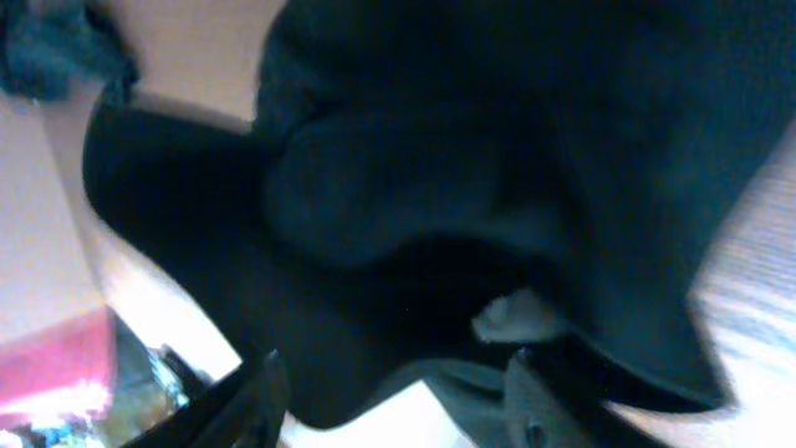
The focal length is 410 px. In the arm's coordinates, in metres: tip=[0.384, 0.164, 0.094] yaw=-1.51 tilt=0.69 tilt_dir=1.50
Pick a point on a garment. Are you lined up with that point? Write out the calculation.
Garment: at (501, 148)
Spot straight below the gripper: (533, 255)
Offset right in the picture ≈ -0.017 m
Offset up in the picture ≈ 0.039 m
Picture right, in the arm's axes = (cos(yaw), sin(yaw)) = (cos(-1.51), sin(-1.51)) = (0.061, -0.998)
Picture up, in the arm's axes = (-sin(yaw), cos(yaw)) = (0.998, 0.061)
Move = offset right * picture right + offset up * picture up = -0.017 * (0.061, -0.998) + 0.039 * (0.998, 0.061) = (0.038, 0.019) m
New position = tip + move = (0.384, 0.164) + (0.038, 0.019) = (0.422, 0.183) m
Distance to move = sqrt(0.038^2 + 0.019^2) = 0.042 m
Lined up (within 0.02 m)? 0.042 >= 0.02, so no
